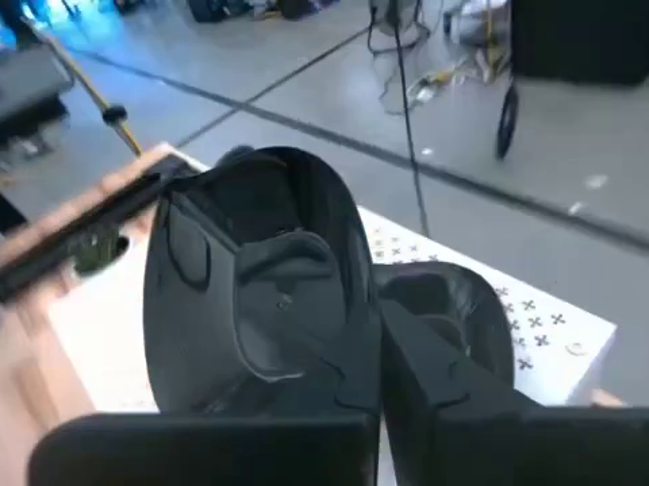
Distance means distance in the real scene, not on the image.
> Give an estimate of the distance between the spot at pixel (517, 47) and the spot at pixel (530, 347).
approx. 2.32 metres
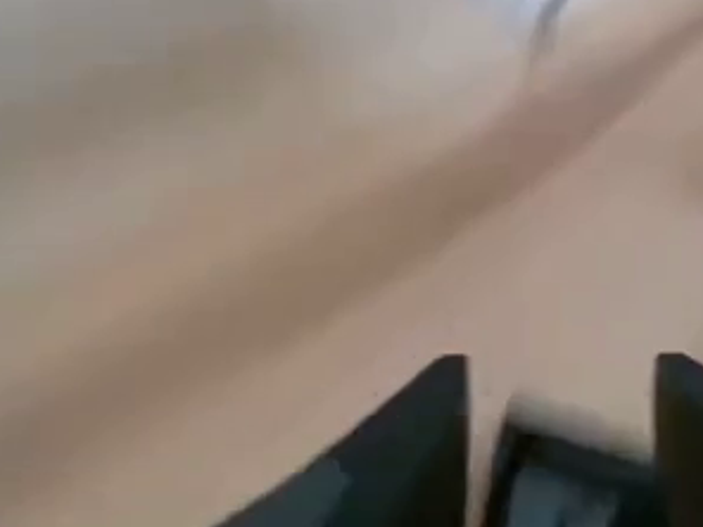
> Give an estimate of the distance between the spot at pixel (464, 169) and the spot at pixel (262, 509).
approx. 0.21 metres
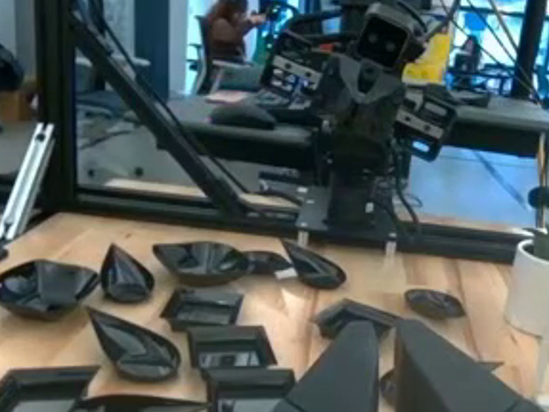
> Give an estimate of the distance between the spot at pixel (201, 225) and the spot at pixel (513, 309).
approx. 0.39 metres
